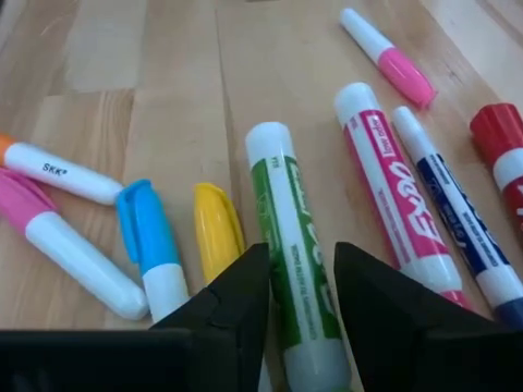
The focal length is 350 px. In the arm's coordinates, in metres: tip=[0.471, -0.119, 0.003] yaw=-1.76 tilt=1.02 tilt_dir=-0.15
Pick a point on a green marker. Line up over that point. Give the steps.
Green marker: pixel (292, 272)
Spot straight below the gripper: (305, 260)
Offset right in the image ≈ -0.004 m
Offset up in the image ≈ -0.007 m
Image right, in the arm's axes = (cos(yaw), sin(yaw)) = (cos(-1.76), sin(-1.76)) = (-0.188, -0.982)
Image up, in the arm's axes = (-sin(yaw), cos(yaw)) = (0.982, -0.188)
Move = offset right * image right + offset up * image up = -0.004 * (-0.188, -0.982) + (-0.007) * (0.982, -0.188) = (-0.006, 0.005) m
New position = tip + move = (0.471, -0.119) + (-0.006, 0.005) = (0.465, -0.114) m
Length of the move = sqrt((-0.006)^2 + 0.005^2) = 0.008 m
Lined up already (within 0.02 m)? 0.008 < 0.02, so yes
